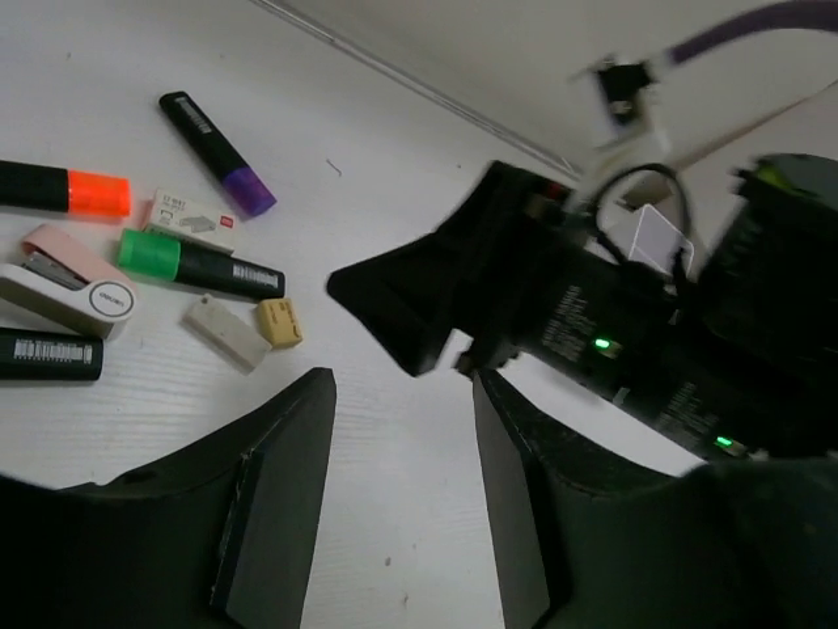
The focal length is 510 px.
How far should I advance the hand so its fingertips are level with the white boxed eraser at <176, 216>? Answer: Roughly 17.6 centimeters.
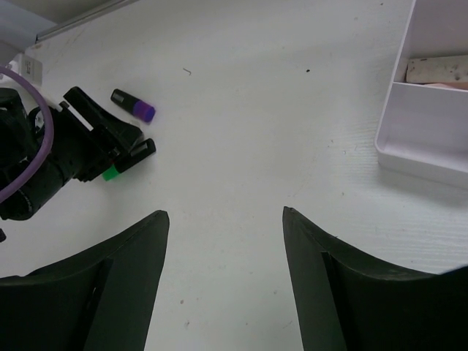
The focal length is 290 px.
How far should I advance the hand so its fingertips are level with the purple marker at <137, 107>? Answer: Roughly 28.8 centimeters.
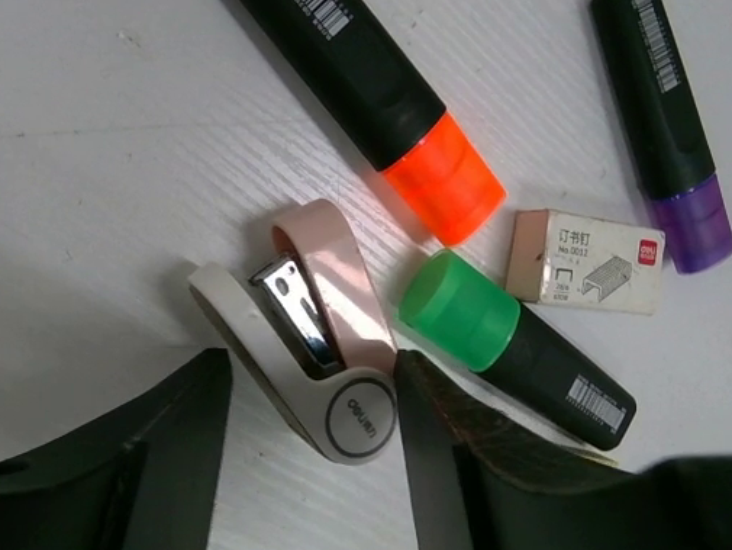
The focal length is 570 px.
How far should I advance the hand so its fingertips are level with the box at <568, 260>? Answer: Roughly 4.1 centimeters.
